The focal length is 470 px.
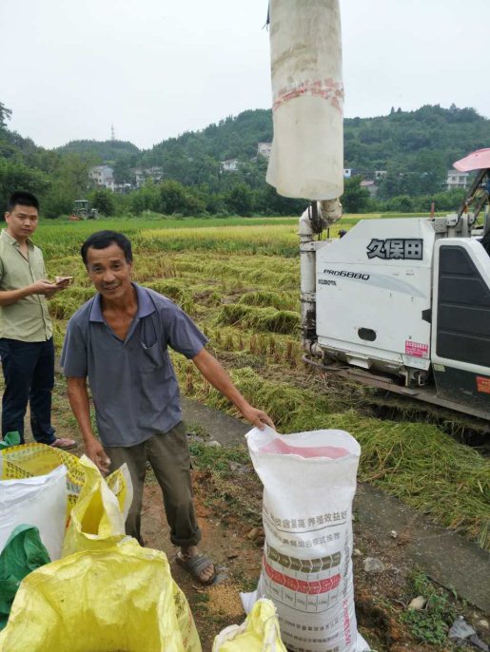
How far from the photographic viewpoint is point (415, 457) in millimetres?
3400

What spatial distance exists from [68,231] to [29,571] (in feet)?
78.5

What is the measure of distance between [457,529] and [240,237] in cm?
1920

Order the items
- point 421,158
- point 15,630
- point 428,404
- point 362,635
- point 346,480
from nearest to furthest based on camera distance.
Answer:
point 15,630, point 346,480, point 362,635, point 428,404, point 421,158

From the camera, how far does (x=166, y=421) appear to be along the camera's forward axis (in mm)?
2033

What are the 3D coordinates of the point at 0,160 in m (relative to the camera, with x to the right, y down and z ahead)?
(-23.12, -15.70, 44.16)

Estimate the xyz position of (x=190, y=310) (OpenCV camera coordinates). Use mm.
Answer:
(-999, -289, 8602)

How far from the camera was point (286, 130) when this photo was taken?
200cm

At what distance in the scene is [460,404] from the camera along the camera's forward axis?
3.46 m

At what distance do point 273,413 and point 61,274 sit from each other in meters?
10.5

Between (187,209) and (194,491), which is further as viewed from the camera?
(187,209)

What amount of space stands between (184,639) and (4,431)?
2486 mm

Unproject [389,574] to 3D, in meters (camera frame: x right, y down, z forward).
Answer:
(0.72, 1.24, 2.34)

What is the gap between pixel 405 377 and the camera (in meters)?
3.81

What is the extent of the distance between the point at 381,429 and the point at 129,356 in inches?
98.1

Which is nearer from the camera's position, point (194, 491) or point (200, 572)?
point (200, 572)

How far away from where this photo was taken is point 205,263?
1377cm

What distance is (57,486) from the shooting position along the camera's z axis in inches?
61.3

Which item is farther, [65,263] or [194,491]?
[65,263]

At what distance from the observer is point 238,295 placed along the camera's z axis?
9.64 meters

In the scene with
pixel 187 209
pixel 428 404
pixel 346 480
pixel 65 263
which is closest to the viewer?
pixel 346 480

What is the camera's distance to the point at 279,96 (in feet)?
6.44

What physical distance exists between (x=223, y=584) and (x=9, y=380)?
1959 millimetres
